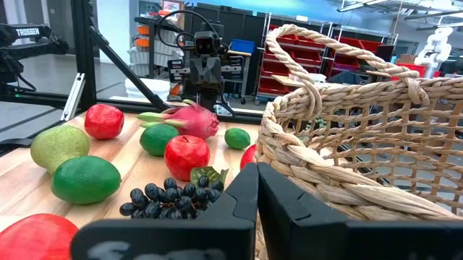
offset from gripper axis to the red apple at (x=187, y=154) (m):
0.087 to the left; 0.118 down
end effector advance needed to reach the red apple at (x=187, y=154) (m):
0.254
